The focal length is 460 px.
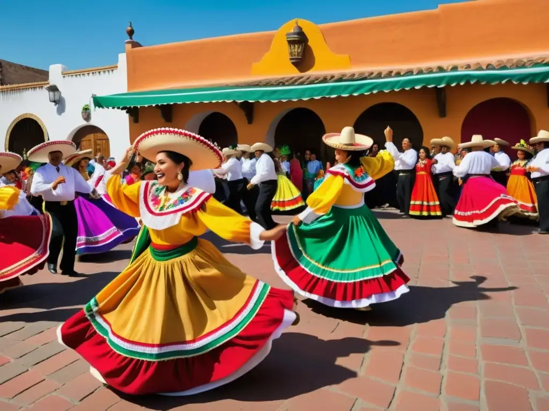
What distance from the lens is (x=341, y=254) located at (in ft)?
13.2

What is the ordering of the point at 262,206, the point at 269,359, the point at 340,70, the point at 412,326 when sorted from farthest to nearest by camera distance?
the point at 340,70, the point at 262,206, the point at 412,326, the point at 269,359

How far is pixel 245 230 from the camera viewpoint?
266 cm

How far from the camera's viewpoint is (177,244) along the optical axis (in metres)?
2.88

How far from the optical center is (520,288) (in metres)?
4.66

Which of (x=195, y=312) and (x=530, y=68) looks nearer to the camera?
(x=195, y=312)

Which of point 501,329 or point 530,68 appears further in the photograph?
point 530,68

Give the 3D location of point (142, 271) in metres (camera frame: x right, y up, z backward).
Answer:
(-0.83, -0.41, -2.88)

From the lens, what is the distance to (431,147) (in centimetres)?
1063

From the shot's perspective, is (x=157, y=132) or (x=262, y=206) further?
(x=262, y=206)

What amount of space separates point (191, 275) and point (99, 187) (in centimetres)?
489

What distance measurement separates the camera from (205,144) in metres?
2.88

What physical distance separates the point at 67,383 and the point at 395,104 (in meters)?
11.1

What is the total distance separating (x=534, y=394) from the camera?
107 inches

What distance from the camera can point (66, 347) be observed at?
3.51m

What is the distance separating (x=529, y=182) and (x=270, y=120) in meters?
6.71

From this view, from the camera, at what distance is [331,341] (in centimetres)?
351

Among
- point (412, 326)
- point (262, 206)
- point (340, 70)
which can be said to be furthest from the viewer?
point (340, 70)

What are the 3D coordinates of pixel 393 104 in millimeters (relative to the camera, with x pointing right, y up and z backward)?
(3191, 2730, -12336)

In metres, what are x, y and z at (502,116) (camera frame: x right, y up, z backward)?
(5.39, 2.10, -10.84)

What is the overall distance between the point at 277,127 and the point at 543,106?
7.05 m

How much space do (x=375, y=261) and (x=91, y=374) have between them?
7.70 feet

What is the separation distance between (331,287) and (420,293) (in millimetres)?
1208
